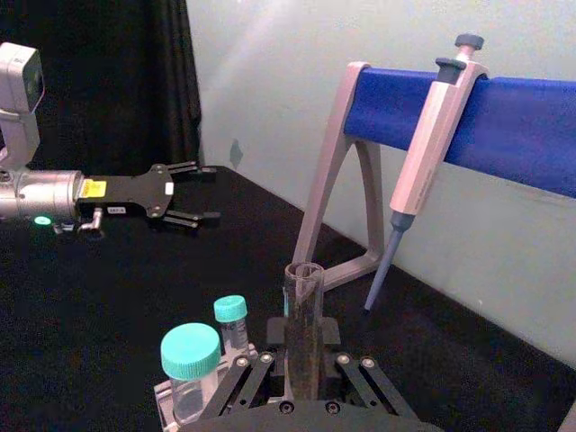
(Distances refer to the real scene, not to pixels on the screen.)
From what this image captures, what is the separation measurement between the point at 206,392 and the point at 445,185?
35.3 cm

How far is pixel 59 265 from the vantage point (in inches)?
19.41

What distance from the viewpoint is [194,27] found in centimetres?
87.1

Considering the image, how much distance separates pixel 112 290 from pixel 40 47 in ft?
2.15

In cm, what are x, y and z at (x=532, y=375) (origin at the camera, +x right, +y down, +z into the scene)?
(24.0, 15.6, 34.2)

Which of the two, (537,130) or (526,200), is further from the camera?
(526,200)

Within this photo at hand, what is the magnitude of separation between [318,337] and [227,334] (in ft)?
0.38

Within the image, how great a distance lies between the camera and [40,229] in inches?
23.09

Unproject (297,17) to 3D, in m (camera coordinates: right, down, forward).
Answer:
(0.018, -0.321, 0.568)

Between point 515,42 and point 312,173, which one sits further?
point 312,173

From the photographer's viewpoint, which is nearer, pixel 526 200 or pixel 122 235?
pixel 526 200

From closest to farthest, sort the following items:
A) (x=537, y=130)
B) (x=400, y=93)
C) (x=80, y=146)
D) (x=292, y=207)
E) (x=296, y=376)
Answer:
1. (x=296, y=376)
2. (x=537, y=130)
3. (x=400, y=93)
4. (x=292, y=207)
5. (x=80, y=146)

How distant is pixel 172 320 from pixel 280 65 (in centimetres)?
47.2

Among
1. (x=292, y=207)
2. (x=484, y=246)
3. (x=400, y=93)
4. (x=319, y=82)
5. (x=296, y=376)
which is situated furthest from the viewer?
(x=292, y=207)

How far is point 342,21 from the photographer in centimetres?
49.5

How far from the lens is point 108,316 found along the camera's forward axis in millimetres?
404

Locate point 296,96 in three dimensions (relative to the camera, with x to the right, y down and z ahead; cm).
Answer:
(1.8, -21.0, 62.1)

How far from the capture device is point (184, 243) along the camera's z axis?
560mm

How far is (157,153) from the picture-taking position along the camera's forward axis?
99.7 centimetres

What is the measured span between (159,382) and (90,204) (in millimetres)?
194

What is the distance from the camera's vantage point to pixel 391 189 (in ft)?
1.64

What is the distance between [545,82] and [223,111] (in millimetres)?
726

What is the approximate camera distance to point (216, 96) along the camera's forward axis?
0.87 m
